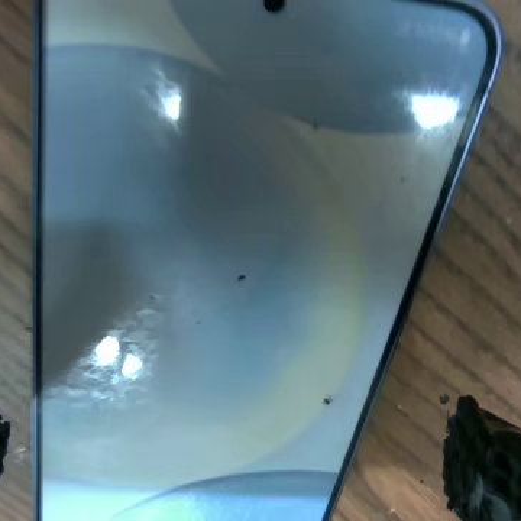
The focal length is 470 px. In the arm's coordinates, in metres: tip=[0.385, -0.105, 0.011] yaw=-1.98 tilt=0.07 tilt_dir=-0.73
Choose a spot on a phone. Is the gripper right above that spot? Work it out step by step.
Phone: pixel (255, 123)
Where the gripper would land: (224, 393)
Error right in the image ≈ 0.005 m
Error up in the image ≈ 0.058 m
Image right, in the arm's axes = (cos(yaw), sin(yaw)) = (cos(-1.98), sin(-1.98)) = (-0.398, -0.917)
Image up, in the arm's axes = (-sin(yaw), cos(yaw)) = (0.917, -0.398)
Move = error right × image right + error up × image up = 0.005 × (-0.398, -0.917) + 0.058 × (0.917, -0.398) = (0.051, -0.028) m
New position = tip + move = (0.385, -0.105) + (0.051, -0.028) = (0.436, -0.133) m
Length of the move = √(0.051² + (-0.028)²) = 0.058 m
Lined up (within 0.02 m)? 0.058 ≥ 0.02, so no
